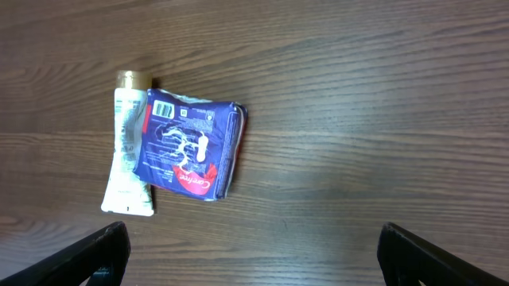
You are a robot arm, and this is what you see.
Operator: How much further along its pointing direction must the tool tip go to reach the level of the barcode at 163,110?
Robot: Roughly 24.6 centimeters
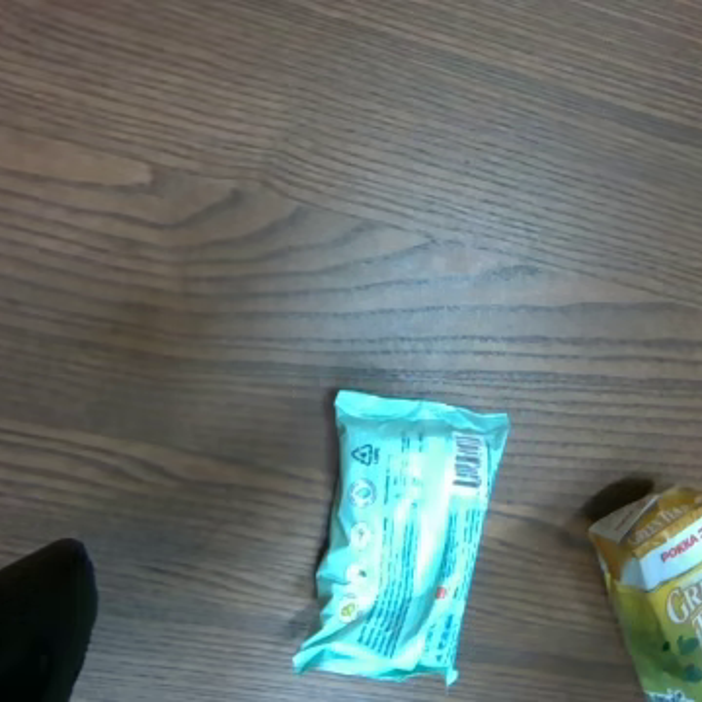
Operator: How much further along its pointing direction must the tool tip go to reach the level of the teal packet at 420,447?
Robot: Roughly 16.8 centimeters
